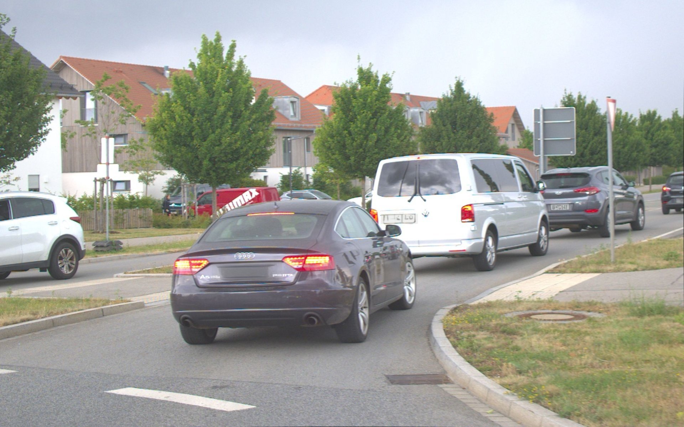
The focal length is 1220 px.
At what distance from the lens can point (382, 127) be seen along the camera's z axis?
5154 cm

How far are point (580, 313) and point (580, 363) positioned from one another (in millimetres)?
3600

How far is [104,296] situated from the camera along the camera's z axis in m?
17.3

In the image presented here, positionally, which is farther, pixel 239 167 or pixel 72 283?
pixel 239 167

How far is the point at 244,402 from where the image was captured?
29.1ft

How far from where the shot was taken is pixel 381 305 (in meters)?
12.4

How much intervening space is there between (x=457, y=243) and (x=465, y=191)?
32.6 inches

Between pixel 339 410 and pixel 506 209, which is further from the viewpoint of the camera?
pixel 506 209

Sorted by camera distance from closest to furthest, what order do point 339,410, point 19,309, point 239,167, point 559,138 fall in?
point 339,410, point 19,309, point 239,167, point 559,138

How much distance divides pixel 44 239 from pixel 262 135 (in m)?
19.5

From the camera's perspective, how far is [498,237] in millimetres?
20037

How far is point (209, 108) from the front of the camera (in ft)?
133

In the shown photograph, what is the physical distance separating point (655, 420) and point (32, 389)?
4.84 metres

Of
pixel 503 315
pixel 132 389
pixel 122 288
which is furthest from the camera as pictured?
pixel 122 288

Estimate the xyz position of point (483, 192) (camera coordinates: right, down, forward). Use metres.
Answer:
(2.31, -0.27, 19.56)

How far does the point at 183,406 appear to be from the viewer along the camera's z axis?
8.67 metres

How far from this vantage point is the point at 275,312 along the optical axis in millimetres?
10910

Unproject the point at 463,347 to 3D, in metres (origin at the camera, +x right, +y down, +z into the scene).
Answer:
(1.10, 1.22, 10.81)

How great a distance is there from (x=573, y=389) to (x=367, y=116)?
44.0 m

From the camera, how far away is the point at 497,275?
62.6 ft

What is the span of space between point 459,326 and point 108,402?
14.2ft

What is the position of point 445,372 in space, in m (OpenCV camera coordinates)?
(0.87, 1.34, 10.09)
